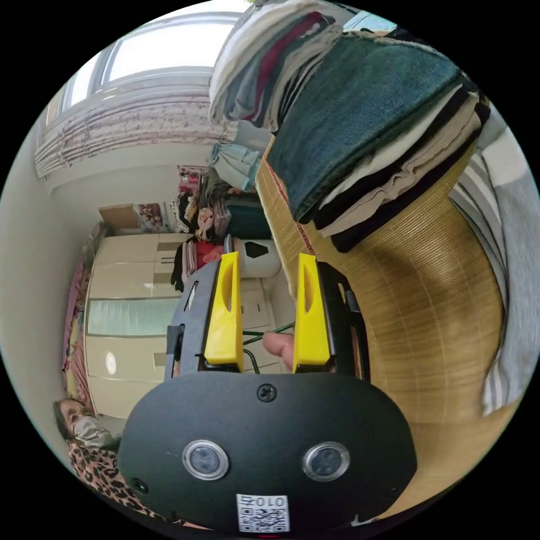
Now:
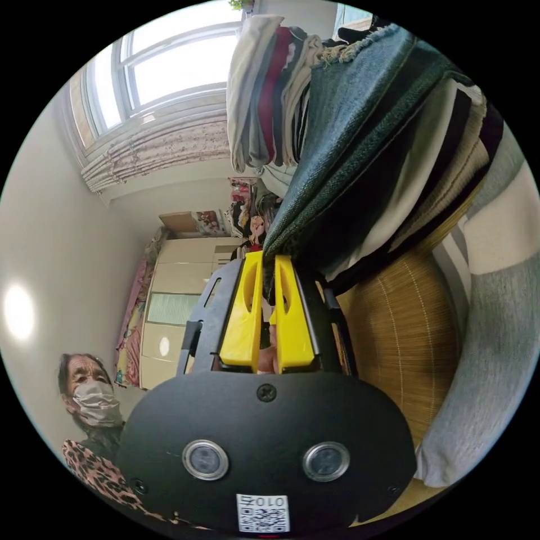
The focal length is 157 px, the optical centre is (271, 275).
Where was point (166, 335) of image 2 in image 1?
[111, 349]
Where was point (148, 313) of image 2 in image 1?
[88, 324]
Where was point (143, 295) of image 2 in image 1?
[80, 303]
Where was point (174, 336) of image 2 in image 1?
[119, 349]
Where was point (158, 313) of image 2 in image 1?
[98, 323]
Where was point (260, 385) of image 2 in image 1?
on the gripper
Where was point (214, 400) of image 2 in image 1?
on the gripper
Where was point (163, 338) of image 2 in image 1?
[108, 354]
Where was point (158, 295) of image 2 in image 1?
[97, 302]
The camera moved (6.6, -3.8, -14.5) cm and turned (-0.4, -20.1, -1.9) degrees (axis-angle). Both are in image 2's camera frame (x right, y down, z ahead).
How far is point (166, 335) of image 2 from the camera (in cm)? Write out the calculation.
Same point in image 1: (111, 349)
Lens distortion: too large to triangulate
Estimated depth ≈ 195.7 cm
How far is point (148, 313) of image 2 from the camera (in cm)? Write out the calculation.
Same point in image 1: (88, 324)
Lens distortion: too large to triangulate
Estimated depth ≈ 202.5 cm
